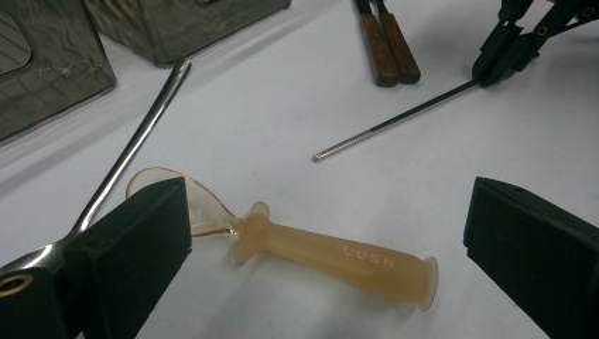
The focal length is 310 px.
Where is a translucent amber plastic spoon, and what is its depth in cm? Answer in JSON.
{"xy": [386, 271], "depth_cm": 11.7}
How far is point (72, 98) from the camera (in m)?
0.172
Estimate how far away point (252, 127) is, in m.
0.181
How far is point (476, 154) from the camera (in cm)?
18.8
